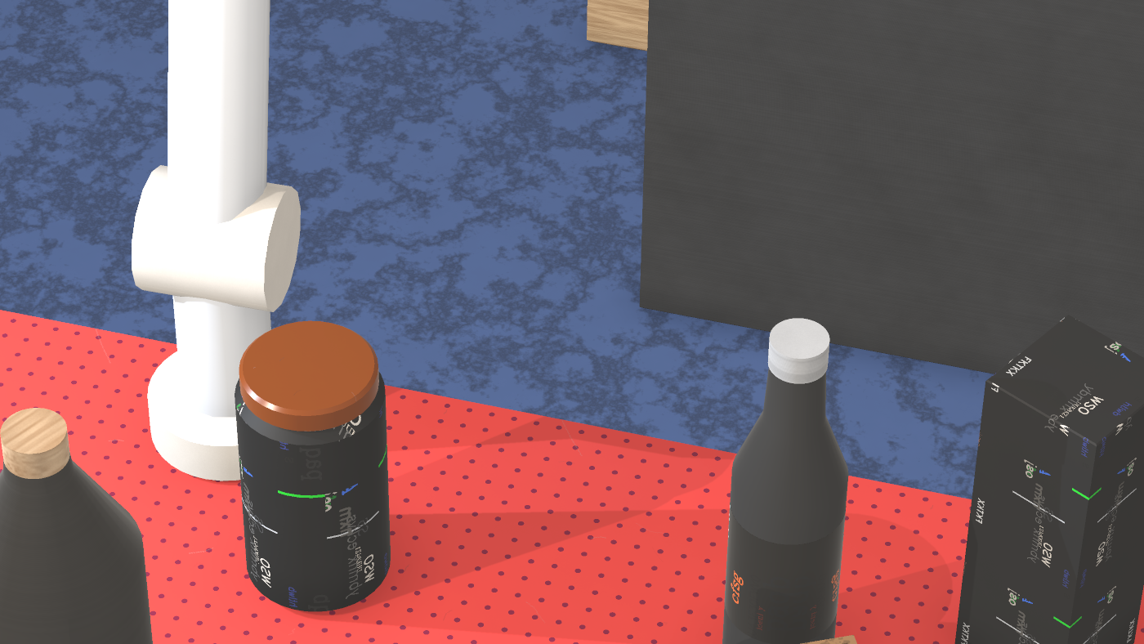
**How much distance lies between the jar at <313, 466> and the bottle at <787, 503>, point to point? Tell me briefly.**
approx 25 centimetres

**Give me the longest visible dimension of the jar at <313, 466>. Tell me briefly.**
It's about 16 centimetres long.

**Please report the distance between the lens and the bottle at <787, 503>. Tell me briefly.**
Looks like 187 centimetres.

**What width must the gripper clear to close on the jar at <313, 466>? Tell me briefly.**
Just about 8 centimetres.

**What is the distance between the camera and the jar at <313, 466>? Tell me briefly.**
Somewhere near 192 centimetres.

